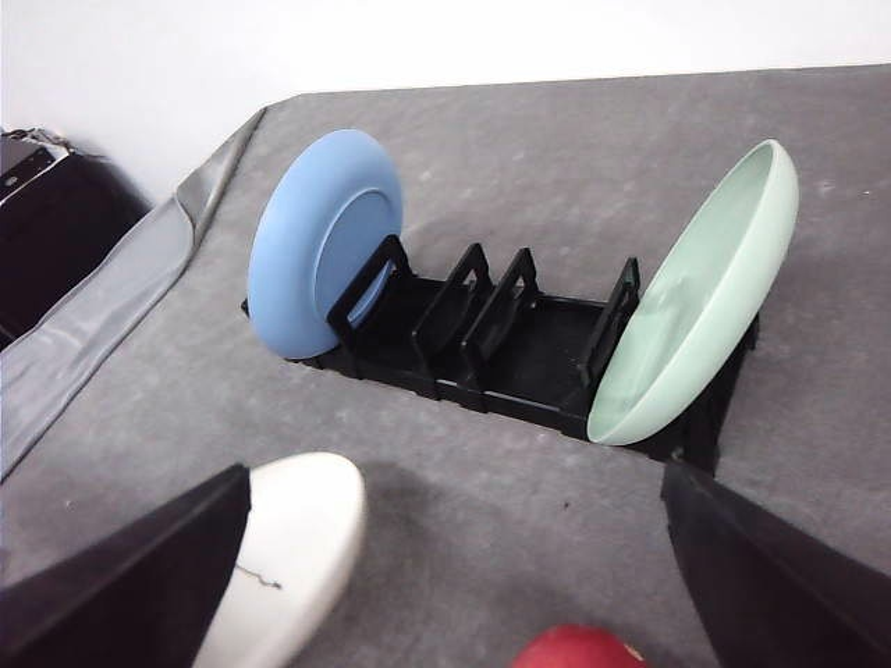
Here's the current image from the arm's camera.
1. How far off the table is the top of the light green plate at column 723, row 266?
179 mm
